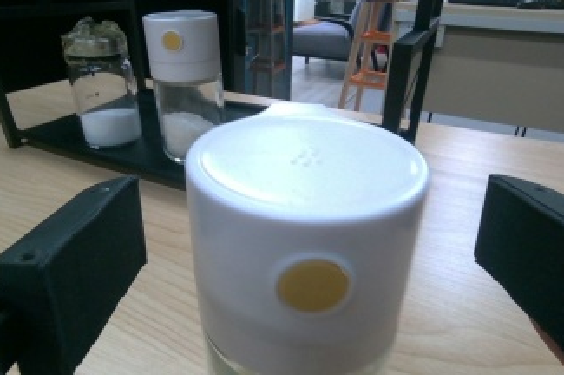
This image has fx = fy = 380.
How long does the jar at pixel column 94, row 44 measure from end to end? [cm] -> Around 12.0 cm.
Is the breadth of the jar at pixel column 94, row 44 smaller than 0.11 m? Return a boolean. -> True
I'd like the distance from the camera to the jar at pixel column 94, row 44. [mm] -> Around 337 mm.
